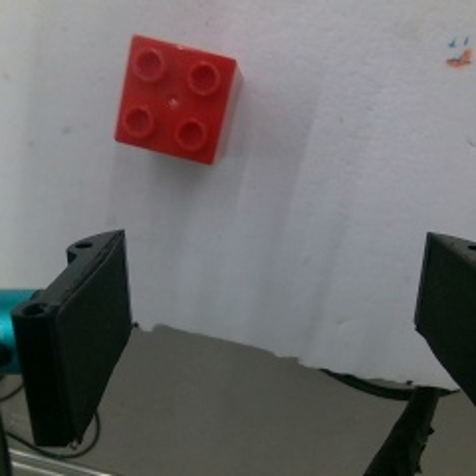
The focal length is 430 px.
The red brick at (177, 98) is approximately 3.0 centimeters in width.
